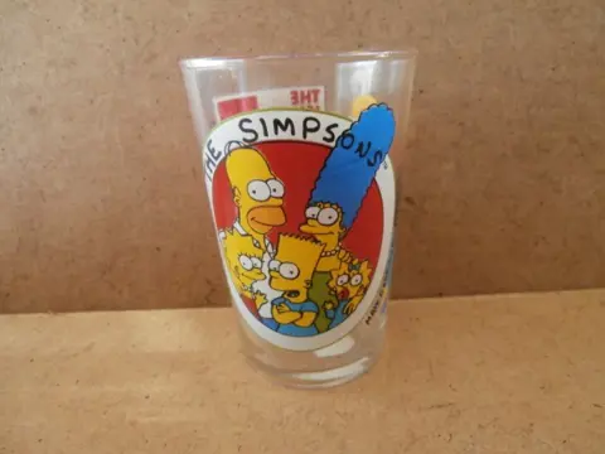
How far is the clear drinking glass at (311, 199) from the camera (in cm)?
16.2
